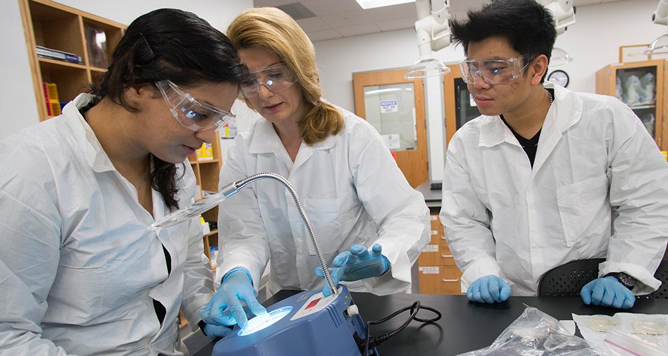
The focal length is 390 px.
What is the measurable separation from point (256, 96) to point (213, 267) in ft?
8.16

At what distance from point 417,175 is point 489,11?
14.8 ft

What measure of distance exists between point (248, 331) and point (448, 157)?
1051mm

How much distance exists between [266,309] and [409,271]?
432mm

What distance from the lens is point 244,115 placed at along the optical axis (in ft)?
9.40

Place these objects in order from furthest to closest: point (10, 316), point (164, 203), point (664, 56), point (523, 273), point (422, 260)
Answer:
point (664, 56) > point (422, 260) > point (523, 273) > point (164, 203) > point (10, 316)

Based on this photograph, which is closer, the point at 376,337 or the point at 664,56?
the point at 376,337

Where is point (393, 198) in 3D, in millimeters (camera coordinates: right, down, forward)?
(200, 69, 1312)

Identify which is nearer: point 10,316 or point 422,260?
point 10,316

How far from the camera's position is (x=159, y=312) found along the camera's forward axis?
1081mm

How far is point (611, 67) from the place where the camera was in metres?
4.60

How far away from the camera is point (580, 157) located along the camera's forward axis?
1320 mm

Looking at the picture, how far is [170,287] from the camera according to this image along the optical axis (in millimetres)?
1103

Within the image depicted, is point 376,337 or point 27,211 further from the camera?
point 376,337

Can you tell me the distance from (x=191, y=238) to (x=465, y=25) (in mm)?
1184

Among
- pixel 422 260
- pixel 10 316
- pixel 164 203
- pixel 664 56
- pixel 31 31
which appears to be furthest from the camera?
pixel 664 56

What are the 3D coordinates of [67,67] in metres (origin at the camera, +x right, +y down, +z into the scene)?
(-1.66, -0.69, 2.45)

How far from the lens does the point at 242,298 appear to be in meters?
1.05

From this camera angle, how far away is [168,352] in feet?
3.61

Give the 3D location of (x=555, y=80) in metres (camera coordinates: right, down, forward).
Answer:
(2.92, -1.29, 5.19)

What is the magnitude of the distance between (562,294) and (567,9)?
65.9 inches

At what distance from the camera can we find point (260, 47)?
1.22 metres

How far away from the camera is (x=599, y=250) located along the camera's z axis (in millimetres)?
1332
